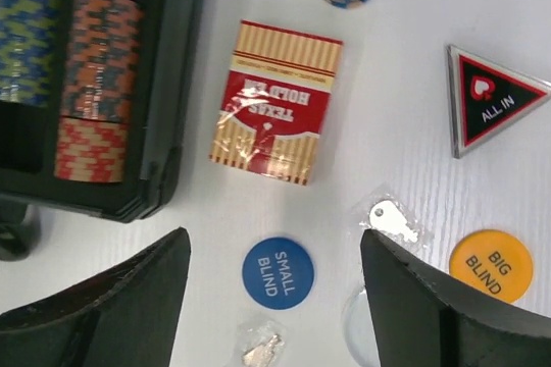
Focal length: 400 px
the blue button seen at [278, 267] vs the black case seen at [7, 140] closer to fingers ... the blue button
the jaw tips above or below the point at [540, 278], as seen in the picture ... above
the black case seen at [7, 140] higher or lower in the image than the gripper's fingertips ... higher
